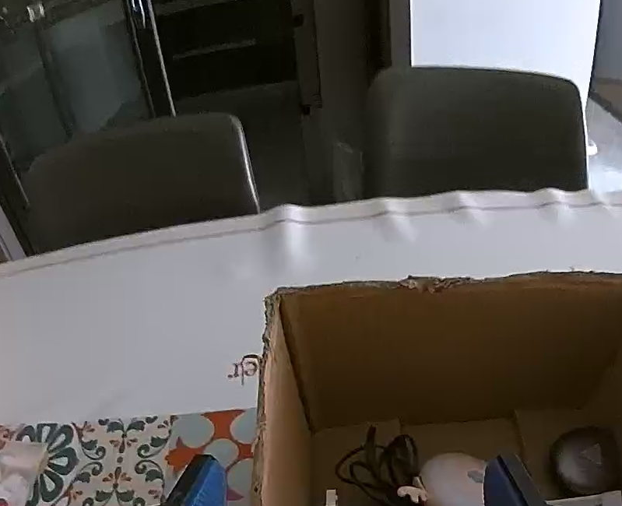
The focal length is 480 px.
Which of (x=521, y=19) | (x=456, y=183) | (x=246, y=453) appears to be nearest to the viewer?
(x=246, y=453)

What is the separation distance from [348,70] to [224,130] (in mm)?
1026

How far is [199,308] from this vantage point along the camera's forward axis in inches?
19.60

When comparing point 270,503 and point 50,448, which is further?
point 50,448

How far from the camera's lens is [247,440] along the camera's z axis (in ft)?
1.19

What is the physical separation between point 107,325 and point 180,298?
90mm

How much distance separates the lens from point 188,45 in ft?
9.91

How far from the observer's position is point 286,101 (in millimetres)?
3081

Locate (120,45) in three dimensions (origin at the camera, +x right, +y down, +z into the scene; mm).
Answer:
(-601, -672, 1329)

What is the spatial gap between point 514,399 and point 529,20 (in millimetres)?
1312

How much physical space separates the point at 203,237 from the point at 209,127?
0.16 meters

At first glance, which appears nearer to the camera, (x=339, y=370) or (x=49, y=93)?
(x=339, y=370)

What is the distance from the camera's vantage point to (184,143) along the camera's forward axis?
2.102 ft

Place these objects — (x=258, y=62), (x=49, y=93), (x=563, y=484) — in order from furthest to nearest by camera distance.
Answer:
(x=258, y=62) > (x=49, y=93) > (x=563, y=484)

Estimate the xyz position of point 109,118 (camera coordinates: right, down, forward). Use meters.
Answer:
(-0.677, -0.472, 1.476)

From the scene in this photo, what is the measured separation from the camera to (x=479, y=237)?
0.54 m

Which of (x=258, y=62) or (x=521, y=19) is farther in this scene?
(x=258, y=62)

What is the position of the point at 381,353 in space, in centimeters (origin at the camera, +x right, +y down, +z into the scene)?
(4.3, 6.2, 29.0)

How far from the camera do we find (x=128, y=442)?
373 mm

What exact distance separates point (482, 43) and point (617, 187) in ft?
4.24

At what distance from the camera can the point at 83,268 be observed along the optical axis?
594 mm

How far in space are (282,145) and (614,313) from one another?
2.37 metres

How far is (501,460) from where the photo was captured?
100mm
